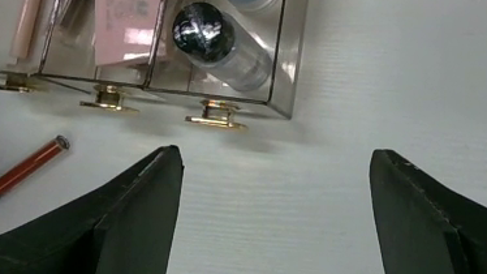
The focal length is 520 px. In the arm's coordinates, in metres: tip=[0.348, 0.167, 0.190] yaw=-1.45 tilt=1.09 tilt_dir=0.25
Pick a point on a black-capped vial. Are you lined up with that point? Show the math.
Black-capped vial: pixel (208, 37)
Spot straight below the gripper: (349, 183)
Offset right in the image ≈ -0.061 m
Offset up in the image ≈ 0.074 m
Image right, in the arm's axes = (cos(yaw), sin(yaw)) = (cos(-1.45), sin(-1.45)) = (0.121, -0.993)
Image up, in the arm's axes = (-sin(yaw), cos(yaw)) = (0.993, 0.121)
Move = offset right × image right + offset up × image up = -0.061 × (0.121, -0.993) + 0.074 × (0.993, 0.121) = (0.066, 0.070) m
New position = tip + move = (0.348, 0.167) + (0.066, 0.070) = (0.414, 0.237) m
Length of the move = √(0.066² + 0.070²) = 0.096 m
Lined up (within 0.02 m)? 0.096 ≥ 0.02, so no
